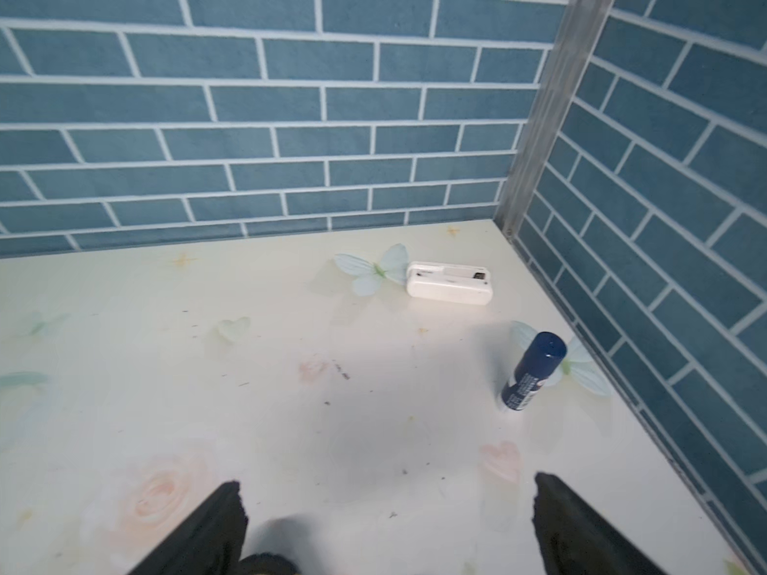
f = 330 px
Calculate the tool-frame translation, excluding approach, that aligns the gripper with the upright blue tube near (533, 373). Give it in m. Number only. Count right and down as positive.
[0.126, 0.084]
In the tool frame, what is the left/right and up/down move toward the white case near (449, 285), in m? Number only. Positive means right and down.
[0.081, 0.073]
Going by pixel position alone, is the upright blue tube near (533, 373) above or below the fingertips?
above
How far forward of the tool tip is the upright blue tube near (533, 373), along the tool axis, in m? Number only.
0.162
